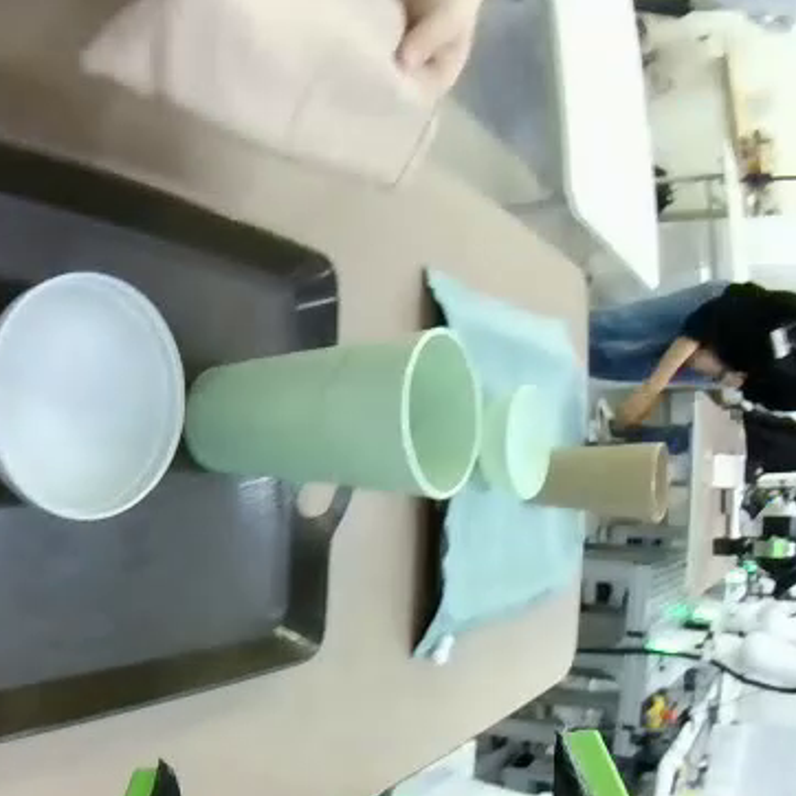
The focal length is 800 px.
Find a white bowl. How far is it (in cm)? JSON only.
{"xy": [78, 372], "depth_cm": 41.6}
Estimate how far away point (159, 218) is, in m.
0.480
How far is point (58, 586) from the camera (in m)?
0.444
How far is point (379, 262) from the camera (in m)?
0.777
